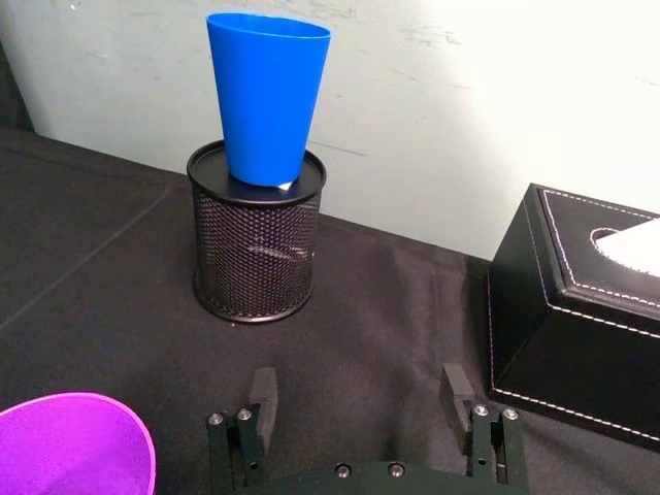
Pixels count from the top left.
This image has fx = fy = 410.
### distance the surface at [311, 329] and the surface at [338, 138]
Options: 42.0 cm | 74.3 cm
42.0 cm

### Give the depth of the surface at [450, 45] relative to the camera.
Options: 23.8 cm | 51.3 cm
51.3 cm

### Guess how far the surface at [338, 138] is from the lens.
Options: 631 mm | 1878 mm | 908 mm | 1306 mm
631 mm

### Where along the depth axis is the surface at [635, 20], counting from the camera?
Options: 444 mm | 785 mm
444 mm

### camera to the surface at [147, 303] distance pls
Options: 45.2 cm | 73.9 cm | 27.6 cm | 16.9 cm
27.6 cm

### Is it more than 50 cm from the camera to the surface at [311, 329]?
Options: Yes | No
No

